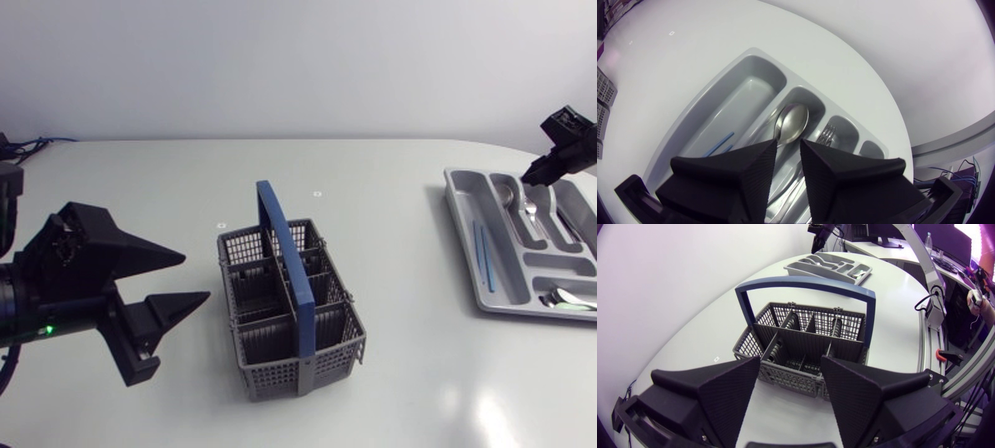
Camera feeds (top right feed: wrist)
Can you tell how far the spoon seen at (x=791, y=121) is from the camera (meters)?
0.200 meters, roughly.
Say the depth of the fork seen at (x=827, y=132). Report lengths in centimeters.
I'd say 21.0 centimeters.
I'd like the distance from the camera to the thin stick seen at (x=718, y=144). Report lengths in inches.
7.4 inches from the camera.
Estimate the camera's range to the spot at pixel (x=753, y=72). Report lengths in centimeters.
It's 22.9 centimeters away.
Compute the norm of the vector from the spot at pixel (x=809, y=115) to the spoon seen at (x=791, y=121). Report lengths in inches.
Somewhere around 1.2 inches.
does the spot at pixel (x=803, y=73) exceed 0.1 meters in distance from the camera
Yep.
